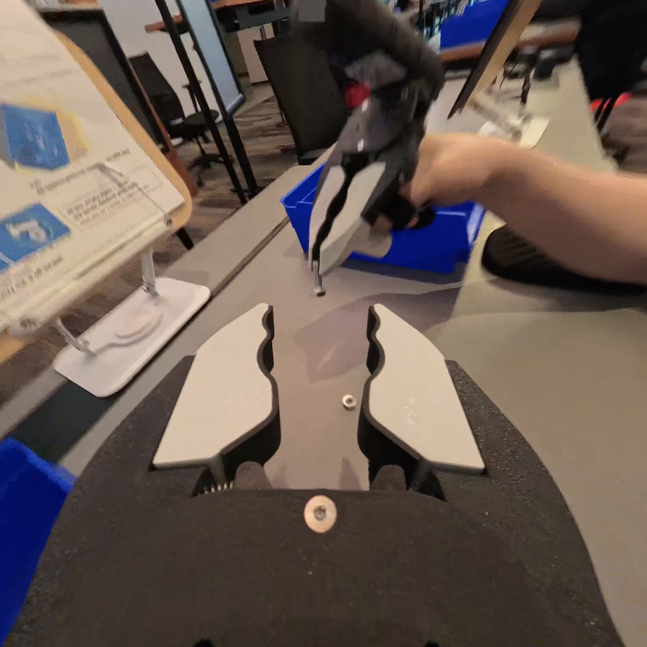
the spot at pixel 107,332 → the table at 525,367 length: 0.60 metres
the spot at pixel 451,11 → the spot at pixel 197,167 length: 5.34 metres
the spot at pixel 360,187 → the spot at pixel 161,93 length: 3.63 metres
